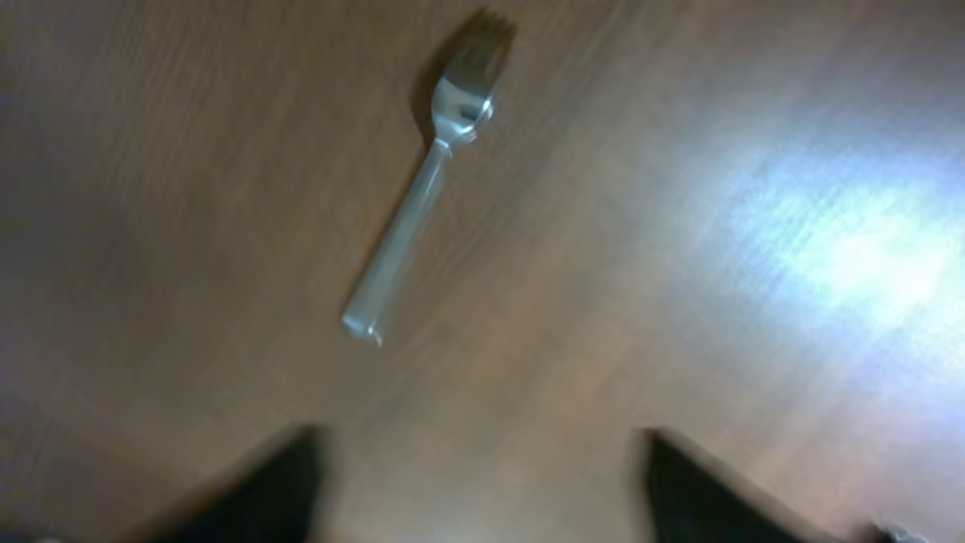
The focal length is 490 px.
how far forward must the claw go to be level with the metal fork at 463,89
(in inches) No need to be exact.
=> 7
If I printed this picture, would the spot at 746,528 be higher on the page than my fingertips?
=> no
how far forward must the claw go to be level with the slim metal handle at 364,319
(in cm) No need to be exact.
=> 17
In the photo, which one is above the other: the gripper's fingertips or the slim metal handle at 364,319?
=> the slim metal handle at 364,319
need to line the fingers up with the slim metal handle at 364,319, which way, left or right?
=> left
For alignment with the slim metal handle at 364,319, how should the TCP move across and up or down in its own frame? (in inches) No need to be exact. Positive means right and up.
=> [-3, -3]
